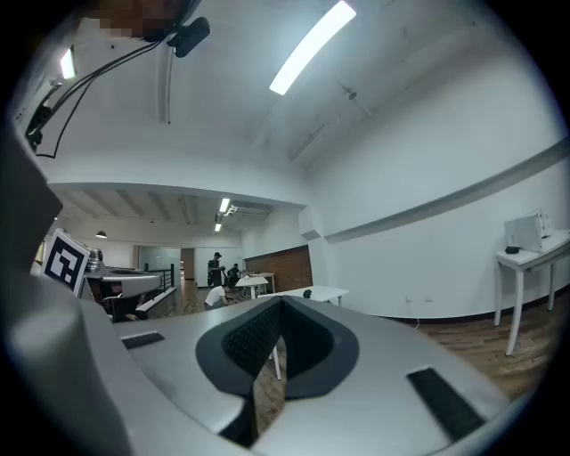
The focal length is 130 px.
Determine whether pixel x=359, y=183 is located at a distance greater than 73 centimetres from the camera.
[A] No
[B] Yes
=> [B]
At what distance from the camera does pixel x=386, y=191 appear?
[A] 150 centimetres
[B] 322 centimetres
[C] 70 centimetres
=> [A]
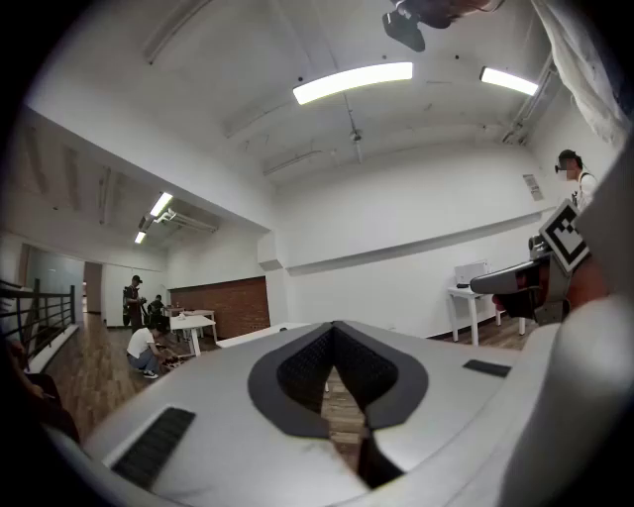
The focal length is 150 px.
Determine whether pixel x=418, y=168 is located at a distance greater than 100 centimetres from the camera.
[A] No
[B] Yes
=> [B]
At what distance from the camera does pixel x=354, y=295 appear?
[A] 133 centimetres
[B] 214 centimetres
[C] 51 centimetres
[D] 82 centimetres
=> [B]
